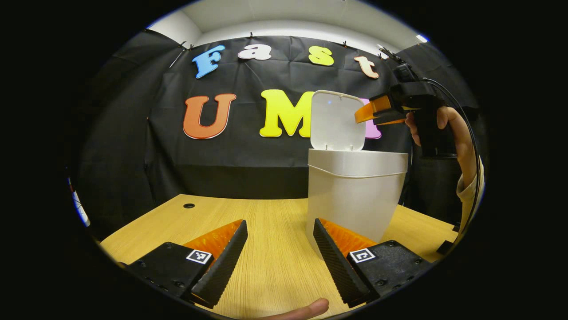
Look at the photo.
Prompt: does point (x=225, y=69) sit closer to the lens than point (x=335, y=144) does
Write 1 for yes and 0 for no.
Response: 0

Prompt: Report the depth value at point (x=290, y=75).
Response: roughly 66.5 centimeters

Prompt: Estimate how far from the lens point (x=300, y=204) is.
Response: roughly 56.1 centimeters

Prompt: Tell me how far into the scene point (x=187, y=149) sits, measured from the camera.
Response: roughly 57.1 centimeters

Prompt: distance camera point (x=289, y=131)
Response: roughly 66.3 centimeters

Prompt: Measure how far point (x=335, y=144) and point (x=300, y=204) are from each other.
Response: roughly 32.6 centimeters

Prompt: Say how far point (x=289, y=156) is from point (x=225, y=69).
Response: roughly 69.2 centimeters

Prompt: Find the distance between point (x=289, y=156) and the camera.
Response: roughly 66.2 centimeters

